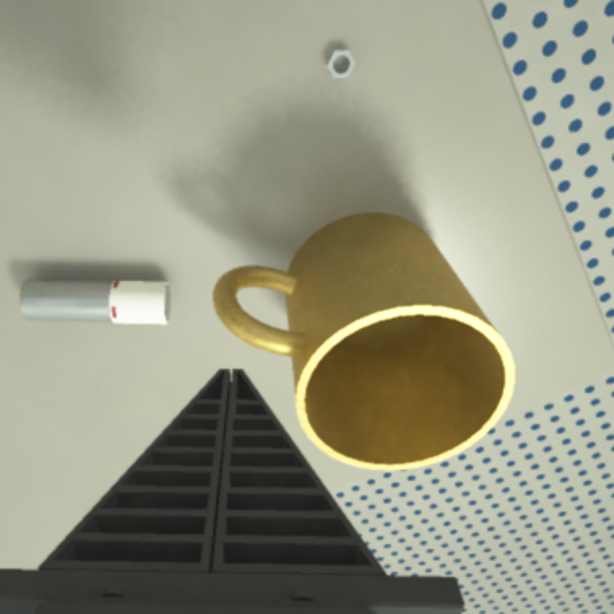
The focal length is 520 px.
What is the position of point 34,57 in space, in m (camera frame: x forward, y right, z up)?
(0.201, -0.110, 0.101)

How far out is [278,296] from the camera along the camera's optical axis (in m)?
0.27

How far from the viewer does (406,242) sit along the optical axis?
0.22 m

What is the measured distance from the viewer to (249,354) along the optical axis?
28.7 centimetres

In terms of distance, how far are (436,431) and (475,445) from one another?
1.14m

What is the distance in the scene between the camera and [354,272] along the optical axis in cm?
20.5

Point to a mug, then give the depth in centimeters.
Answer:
(385, 366), 27.3 centimeters

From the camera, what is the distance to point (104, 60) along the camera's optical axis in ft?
0.67

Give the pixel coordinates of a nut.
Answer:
(350, 64)

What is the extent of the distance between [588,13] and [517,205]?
74.1cm

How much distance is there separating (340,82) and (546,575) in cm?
179.0

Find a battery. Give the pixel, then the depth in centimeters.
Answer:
(95, 301), 23.8 centimeters

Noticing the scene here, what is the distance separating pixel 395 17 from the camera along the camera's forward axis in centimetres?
20.9

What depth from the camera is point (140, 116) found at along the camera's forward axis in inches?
8.52

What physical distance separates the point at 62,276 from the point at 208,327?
7.9 cm

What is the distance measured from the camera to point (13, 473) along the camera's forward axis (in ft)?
1.05

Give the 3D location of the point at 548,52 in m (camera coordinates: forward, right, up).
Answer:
(0.838, 0.357, 0.381)
